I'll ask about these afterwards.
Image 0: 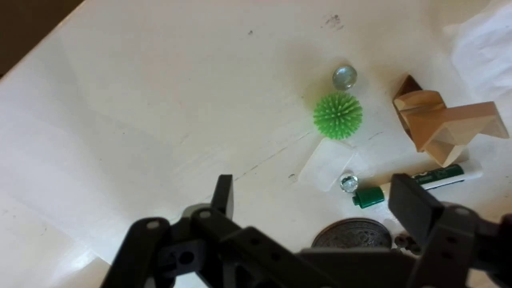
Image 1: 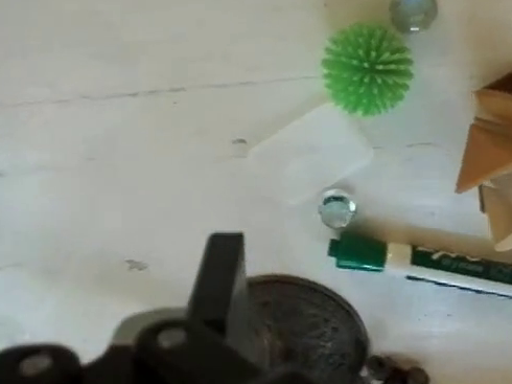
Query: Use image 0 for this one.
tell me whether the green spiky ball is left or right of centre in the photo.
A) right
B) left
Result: A
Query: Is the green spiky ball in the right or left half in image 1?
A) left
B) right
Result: B
